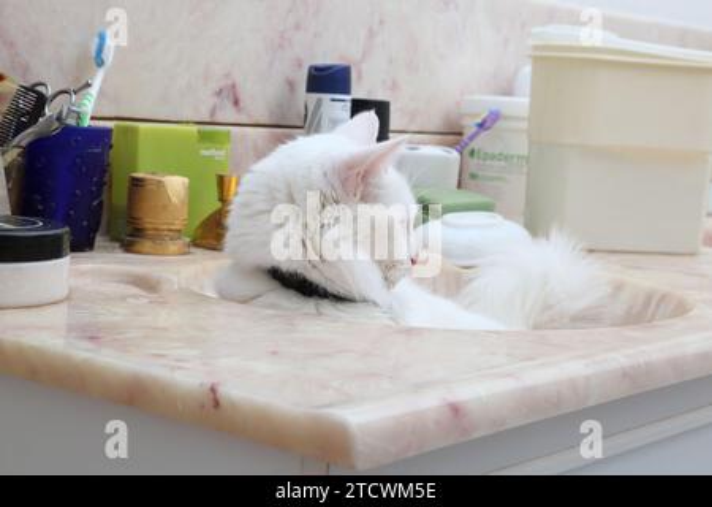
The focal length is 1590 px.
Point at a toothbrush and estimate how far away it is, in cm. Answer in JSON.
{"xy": [98, 78], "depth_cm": 136.4}
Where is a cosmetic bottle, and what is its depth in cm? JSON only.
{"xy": [328, 97], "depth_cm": 151.6}
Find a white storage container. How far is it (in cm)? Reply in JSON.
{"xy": [497, 152], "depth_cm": 174.8}
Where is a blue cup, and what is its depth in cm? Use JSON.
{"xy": [68, 181], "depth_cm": 131.9}
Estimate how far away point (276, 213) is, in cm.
120.1
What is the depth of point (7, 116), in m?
1.295
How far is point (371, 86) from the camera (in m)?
1.693
